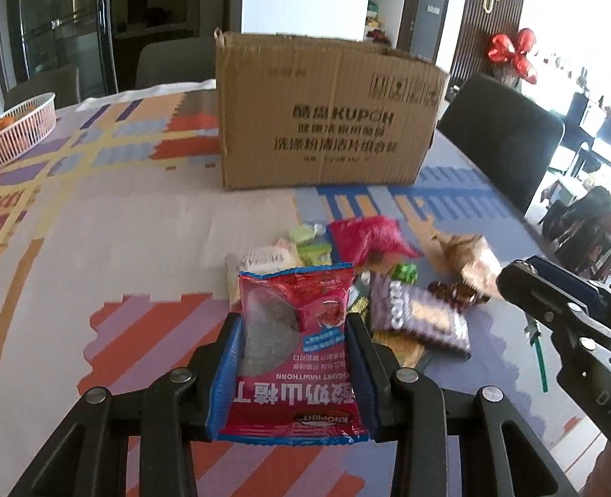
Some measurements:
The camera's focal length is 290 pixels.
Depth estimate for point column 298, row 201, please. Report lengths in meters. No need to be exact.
~0.30 meters
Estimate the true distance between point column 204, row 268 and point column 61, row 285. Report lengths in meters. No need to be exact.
~0.14 meters
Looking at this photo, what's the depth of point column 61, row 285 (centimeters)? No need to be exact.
~19 centimeters
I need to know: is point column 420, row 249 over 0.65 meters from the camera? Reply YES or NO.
NO
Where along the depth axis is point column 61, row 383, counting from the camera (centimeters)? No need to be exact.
~14 centimeters
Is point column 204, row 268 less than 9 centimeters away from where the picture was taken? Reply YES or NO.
NO
